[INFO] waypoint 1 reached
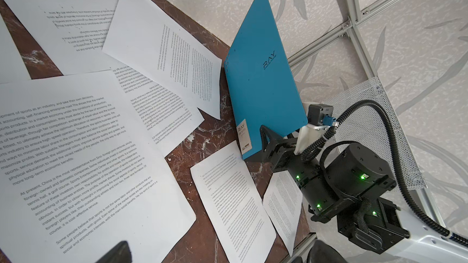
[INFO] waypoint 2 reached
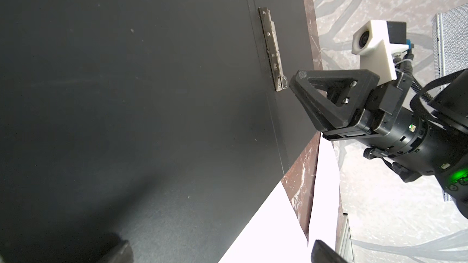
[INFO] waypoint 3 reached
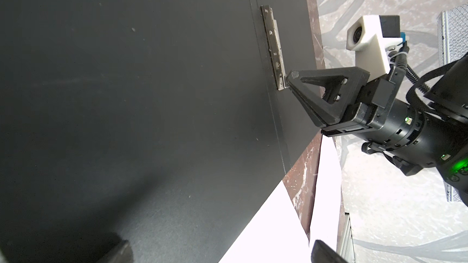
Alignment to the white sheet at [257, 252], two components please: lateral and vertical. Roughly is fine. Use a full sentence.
You point straight at the white sheet at [257, 252] after moving 0.04m to the right and 0.09m down.

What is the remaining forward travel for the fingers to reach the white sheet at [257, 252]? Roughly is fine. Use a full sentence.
The white sheet at [257, 252] lies ahead of the gripper tips, along the gripper axis, by 0.06m.

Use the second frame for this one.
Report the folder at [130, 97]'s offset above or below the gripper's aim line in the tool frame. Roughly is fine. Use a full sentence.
For the arm to point straight at the folder at [130, 97], its up/down shift in the gripper's own frame is 0.06m up.

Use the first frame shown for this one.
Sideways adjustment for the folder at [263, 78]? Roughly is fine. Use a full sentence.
For the fingers to line up with the folder at [263, 78], the hand should shift 0.10m to the right.

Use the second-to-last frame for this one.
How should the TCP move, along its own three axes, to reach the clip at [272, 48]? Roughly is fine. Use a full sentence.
My fingers reach the clip at [272, 48] once I move 0.07m to the right, 0.09m up and 0.21m forward.

